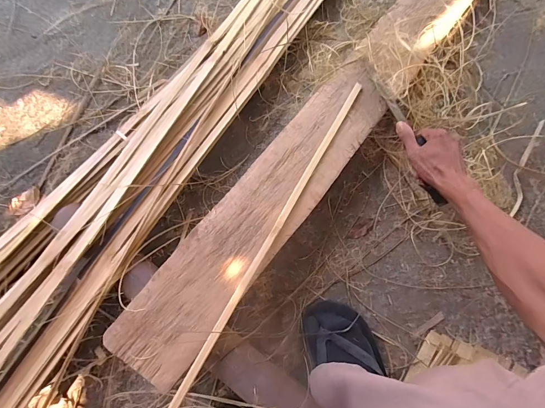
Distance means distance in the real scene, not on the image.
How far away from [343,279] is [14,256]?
58.8 cm

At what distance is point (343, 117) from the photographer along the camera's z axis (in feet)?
1.83

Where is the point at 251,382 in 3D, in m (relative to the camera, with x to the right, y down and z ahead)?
(-0.033, 0.276, 0.477)

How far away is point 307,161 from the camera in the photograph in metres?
0.53

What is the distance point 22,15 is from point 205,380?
2.876ft

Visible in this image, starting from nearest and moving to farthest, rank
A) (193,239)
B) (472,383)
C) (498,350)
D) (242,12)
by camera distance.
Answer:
(472,383) → (193,239) → (498,350) → (242,12)

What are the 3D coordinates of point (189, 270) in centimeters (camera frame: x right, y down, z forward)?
(-12.6, 10.1, 46.7)

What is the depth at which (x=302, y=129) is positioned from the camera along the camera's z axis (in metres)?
0.55

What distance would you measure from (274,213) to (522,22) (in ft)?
2.45

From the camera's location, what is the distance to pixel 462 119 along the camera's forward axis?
22.56 inches

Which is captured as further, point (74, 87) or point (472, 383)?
point (74, 87)

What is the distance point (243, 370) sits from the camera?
483mm

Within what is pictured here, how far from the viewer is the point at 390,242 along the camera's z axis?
594mm

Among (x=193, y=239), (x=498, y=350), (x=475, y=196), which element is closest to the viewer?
(x=475, y=196)

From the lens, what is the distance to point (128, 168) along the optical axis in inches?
21.53

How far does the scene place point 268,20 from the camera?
0.64 meters

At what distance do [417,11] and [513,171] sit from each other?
372 mm

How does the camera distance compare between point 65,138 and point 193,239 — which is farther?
point 65,138

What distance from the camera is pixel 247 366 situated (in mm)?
485

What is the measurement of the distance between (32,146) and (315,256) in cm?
61.0

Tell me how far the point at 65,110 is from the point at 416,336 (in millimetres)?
828

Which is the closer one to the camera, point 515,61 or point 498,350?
point 498,350

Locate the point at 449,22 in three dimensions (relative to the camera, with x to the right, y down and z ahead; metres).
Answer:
(0.353, -0.363, 0.617)
